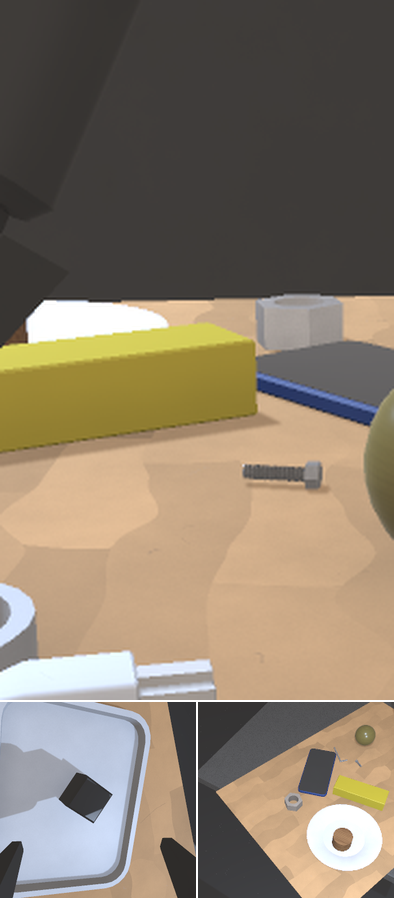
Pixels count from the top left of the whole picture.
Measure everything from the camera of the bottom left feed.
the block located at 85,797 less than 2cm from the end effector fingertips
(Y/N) N
